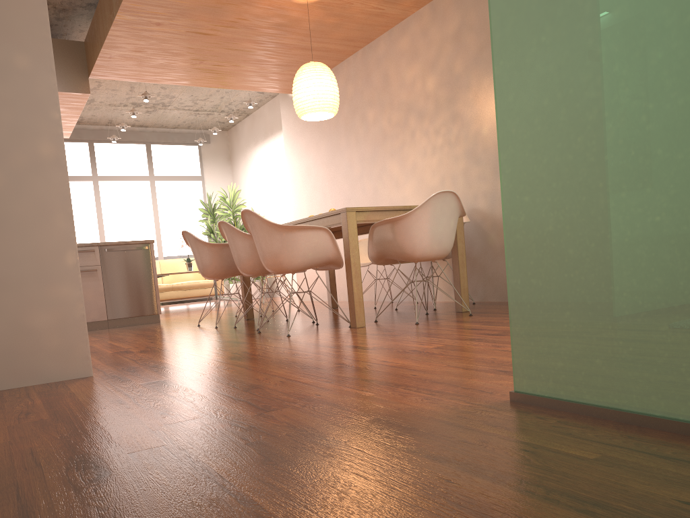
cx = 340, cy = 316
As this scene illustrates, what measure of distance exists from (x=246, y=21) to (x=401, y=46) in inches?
60.8

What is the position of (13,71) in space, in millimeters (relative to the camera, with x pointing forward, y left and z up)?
(2672, 1471, 1100)

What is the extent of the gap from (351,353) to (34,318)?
1.48 meters

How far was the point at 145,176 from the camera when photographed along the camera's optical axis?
37.1ft

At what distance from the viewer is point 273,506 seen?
1058mm

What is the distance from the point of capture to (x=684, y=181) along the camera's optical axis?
1.19 meters

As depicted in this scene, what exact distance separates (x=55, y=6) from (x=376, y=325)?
509 centimetres

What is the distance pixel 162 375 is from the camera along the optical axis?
8.87 ft

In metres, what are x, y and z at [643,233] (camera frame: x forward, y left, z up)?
(1.28, -0.65, 0.18)

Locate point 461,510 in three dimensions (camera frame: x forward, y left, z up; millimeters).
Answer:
(969, -197, -316)

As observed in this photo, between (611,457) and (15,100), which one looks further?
(15,100)

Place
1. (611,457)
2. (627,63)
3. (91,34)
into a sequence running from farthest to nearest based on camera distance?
(91,34) > (627,63) > (611,457)

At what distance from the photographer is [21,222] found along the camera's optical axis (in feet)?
8.87

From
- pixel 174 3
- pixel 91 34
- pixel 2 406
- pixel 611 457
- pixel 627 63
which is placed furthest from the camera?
pixel 91 34

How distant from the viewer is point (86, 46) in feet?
21.6

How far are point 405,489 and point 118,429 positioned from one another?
1006 mm

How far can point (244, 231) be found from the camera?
1110cm

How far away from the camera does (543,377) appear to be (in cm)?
156

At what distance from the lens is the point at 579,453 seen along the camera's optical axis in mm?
1190

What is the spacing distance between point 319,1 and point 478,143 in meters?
1.90

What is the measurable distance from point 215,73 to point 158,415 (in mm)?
5993

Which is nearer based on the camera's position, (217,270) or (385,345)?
(385,345)

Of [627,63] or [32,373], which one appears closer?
[627,63]
